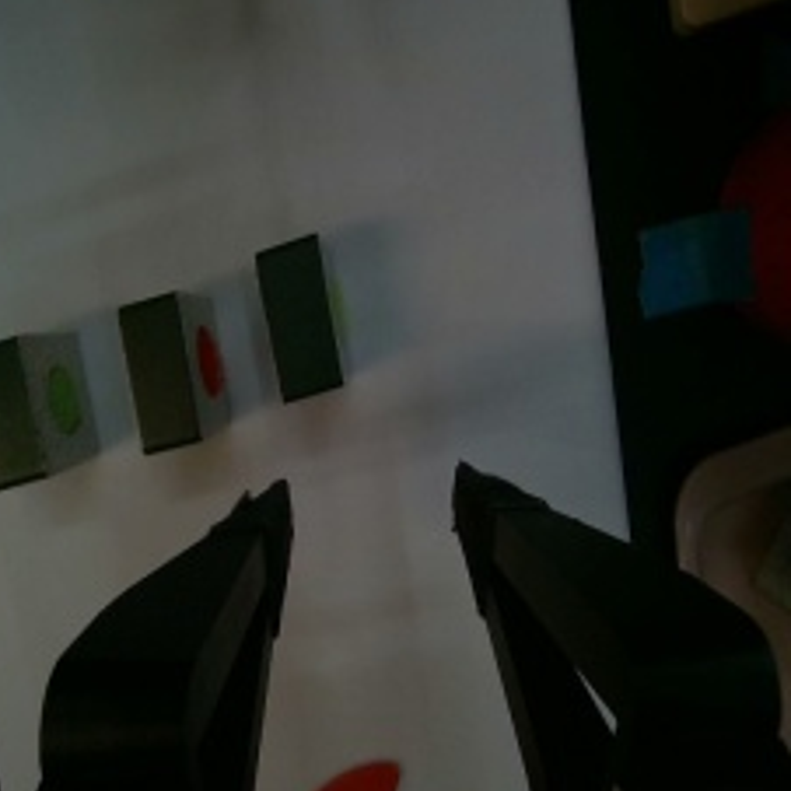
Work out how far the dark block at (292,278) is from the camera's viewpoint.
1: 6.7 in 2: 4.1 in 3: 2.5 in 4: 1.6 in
1
